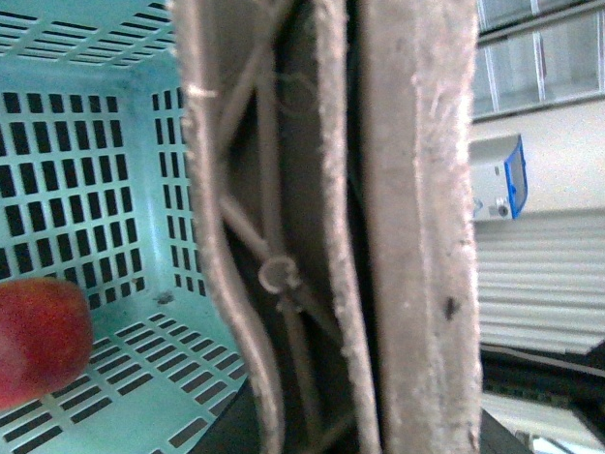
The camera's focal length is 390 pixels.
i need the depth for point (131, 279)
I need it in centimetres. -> approx. 33.1 centimetres
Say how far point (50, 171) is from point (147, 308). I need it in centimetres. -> approx. 13.8 centimetres
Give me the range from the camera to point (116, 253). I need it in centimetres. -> approx. 31.9 centimetres
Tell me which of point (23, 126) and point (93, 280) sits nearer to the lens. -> point (23, 126)
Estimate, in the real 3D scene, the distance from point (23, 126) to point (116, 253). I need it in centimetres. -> approx. 11.4 centimetres
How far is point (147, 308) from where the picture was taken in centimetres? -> approx. 34.2 centimetres
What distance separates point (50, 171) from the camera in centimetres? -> approx. 27.6 centimetres
